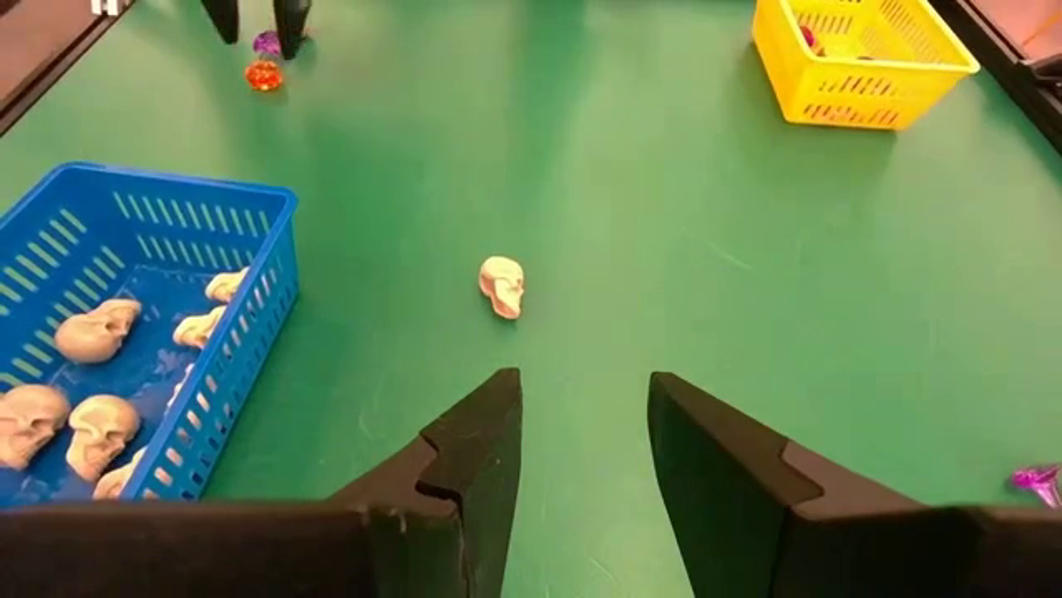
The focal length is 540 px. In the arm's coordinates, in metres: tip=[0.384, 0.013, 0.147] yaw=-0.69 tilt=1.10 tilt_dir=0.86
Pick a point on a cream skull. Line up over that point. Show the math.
Cream skull: at (503, 284)
Going straight down, the gripper lands at: (547, 581)
Offset right in the picture ≈ -0.023 m
Offset up in the picture ≈ 0.126 m
Picture right, in the arm's axes = (cos(yaw), sin(yaw)) = (cos(-0.69), sin(-0.69)) = (0.771, -0.637)
Picture up, in the arm's axes = (-sin(yaw), cos(yaw)) = (0.637, 0.771)
Move = offset right × picture right + offset up × picture up = -0.023 × (0.771, -0.637) + 0.126 × (0.637, 0.771) = (0.063, 0.112) m
Target = tip + move = (0.384, 0.013) + (0.063, 0.112) = (0.447, 0.125) m
Length of the move = √(0.063² + 0.112²) = 0.129 m
Lined up before the move (within 0.02 m)? 0.129 ≥ 0.02, so no
